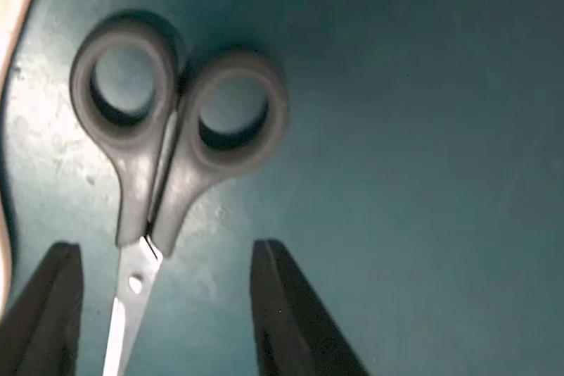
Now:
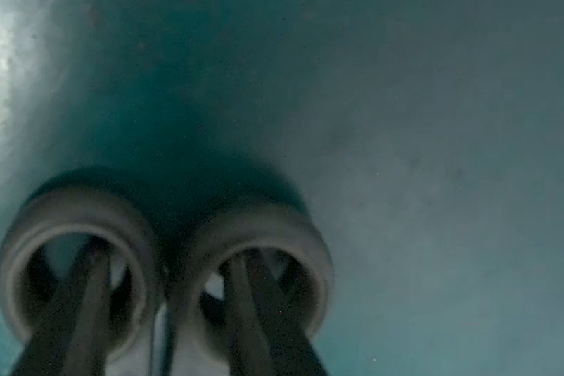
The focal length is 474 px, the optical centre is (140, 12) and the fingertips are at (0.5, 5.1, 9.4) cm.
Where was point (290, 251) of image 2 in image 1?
[261, 76]
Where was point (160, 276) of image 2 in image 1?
[173, 88]
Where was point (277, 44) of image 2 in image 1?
out of view
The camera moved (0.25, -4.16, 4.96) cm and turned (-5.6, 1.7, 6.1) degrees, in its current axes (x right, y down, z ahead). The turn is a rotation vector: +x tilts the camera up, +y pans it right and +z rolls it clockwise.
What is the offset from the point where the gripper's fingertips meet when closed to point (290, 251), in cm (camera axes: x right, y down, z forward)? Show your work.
Same point in image 1: (261, 76)
Lens distortion: small
Without the rotation = (261, 76) rotated by (5.6, -1.7, -6.1) degrees = (249, 17)
Shift in y = 17 - 251 = -234 px
Pixels from centre = 17 - 12 = 5 px
Depth = (focal length * move down - pixels from centre * move ahead) / shift = (474 * (-4.16) - 5 * 4.96) / (-234) = (-1971.84 - 24.8) / (-234) = -1996.64 / (-234) = 8.5 cm
Right of the camera: about 2.7 cm
Down from the camera: about 4.0 cm
From the fingertips = (right, down, depth) - fingertips = (2.7, 4.0, 8.5) - (0.5, 5.1, 9.4) = (2.2, -1.1, -0.9) cm
If I closed now, would that point be between the fingertips? maybe
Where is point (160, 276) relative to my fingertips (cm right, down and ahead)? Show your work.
Same point in image 1: (173, 88)
Lens distortion: small
Without the rotation = (173, 88) rotated by (5.6, -1.7, -6.1) degrees = (164, 38)
Shift in y = 38 - 276 = -238 px
Pixels from centre = 38 - 12 = 26 px
Depth = (focal length * move down - pixels from centre * move ahead) / shift = (474 * (-4.16) - 26 * 4.96) / (-238) = (-1971.84 - 128.96) / (-238) = -2100.8 / (-238) = 8.8 cm
Right of the camera: about 0.4 cm
Down from the camera: about 4.6 cm
From the fingertips = (right, down, depth) - fingertips = (0.4, 4.6, 8.8) - (0.5, 5.1, 9.4) = (-0.1, -0.5, -0.6) cm
If I closed now, would that point be between the fingertips? yes
